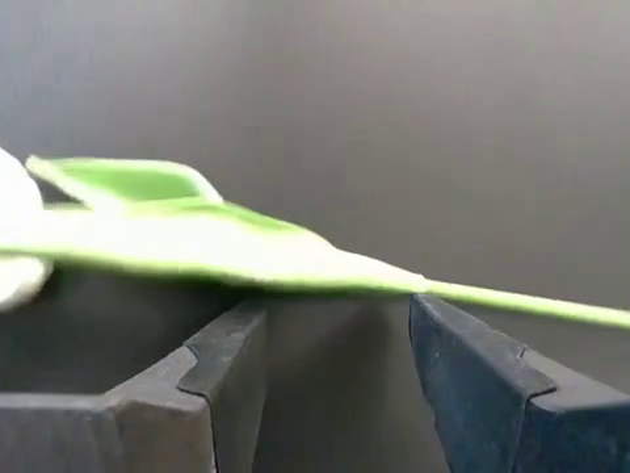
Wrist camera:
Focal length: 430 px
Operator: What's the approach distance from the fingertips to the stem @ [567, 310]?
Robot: About 0.027 metres.
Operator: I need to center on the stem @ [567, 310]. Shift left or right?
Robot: That's right.
